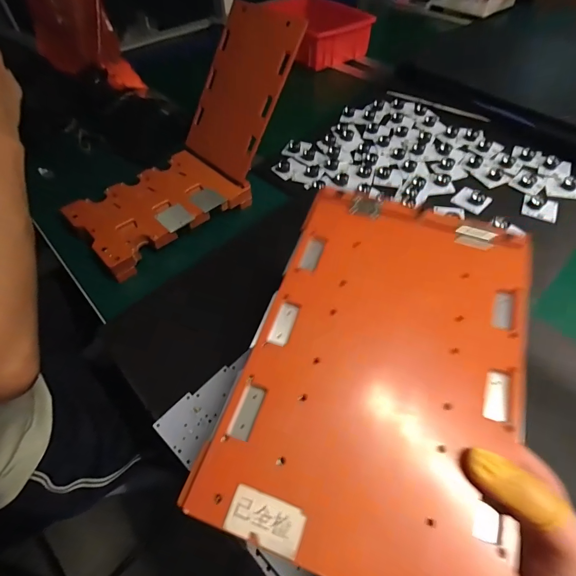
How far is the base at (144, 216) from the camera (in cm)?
55.5
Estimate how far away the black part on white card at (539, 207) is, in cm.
54.2
